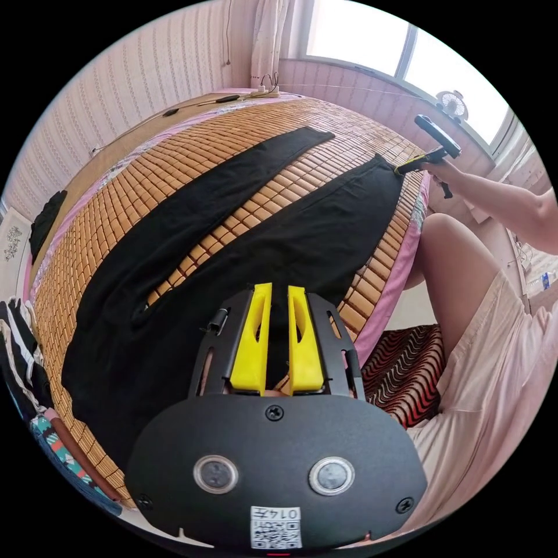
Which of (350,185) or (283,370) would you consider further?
(350,185)

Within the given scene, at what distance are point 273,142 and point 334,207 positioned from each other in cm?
33.4

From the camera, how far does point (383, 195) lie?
0.339 m

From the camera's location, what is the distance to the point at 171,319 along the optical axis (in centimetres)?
20.5

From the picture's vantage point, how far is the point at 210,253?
0.259m

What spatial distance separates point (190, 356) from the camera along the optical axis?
19.5 centimetres

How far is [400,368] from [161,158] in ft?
3.067

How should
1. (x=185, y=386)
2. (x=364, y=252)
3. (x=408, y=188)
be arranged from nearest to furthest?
(x=185, y=386) → (x=364, y=252) → (x=408, y=188)

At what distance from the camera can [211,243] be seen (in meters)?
0.266

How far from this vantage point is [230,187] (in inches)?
12.50

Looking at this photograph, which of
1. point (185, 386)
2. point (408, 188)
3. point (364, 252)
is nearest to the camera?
point (185, 386)

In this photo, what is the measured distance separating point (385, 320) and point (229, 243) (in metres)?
0.311

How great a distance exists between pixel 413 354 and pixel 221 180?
0.604 meters

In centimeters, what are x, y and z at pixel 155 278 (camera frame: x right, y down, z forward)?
(-21.1, -1.0, 22.9)

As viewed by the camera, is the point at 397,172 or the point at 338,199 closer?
the point at 338,199

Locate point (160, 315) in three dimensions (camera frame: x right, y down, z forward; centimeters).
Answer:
(-17.8, 4.6, 20.3)

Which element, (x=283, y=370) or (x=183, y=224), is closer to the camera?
(x=283, y=370)

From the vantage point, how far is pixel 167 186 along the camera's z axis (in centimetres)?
32.3

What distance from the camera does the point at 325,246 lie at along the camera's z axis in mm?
266

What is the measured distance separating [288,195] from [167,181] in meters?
0.339

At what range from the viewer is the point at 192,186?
319mm

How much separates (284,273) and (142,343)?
245mm

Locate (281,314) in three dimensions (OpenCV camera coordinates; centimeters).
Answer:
(0.1, 4.1, 22.2)
